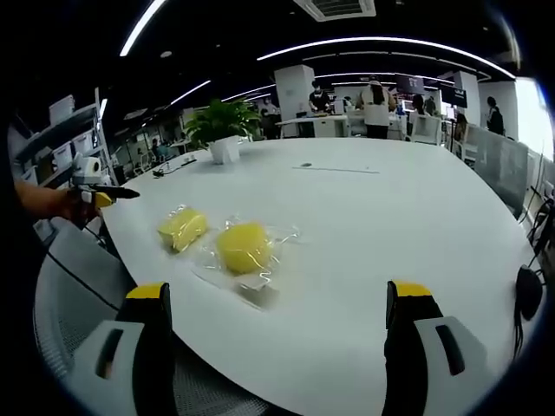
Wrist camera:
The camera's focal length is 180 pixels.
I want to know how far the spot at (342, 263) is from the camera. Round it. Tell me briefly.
The depth is 9 inches.
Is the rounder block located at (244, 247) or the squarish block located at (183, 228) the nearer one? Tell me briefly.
The nearer one is the rounder block.
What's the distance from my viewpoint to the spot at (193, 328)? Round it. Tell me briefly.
7 inches.
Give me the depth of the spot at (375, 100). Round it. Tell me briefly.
That's 78 inches.
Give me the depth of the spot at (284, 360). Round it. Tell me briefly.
Maybe 5 inches.
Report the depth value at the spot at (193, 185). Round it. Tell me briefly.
Looks like 26 inches.
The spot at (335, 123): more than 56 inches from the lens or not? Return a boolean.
true
